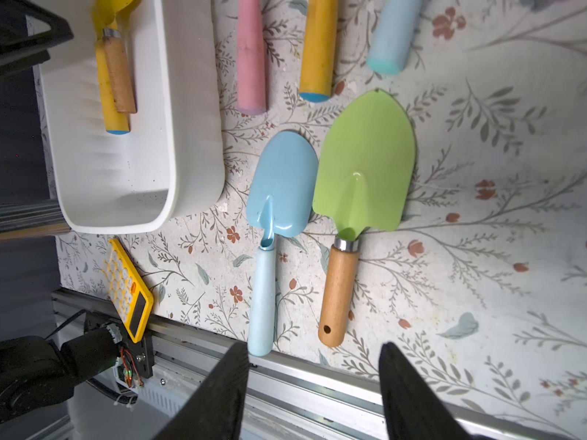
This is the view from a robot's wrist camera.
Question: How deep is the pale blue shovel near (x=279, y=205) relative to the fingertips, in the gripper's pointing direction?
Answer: 135 mm

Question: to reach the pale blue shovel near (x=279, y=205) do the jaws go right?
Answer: no

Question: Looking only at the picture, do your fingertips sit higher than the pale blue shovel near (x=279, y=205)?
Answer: no

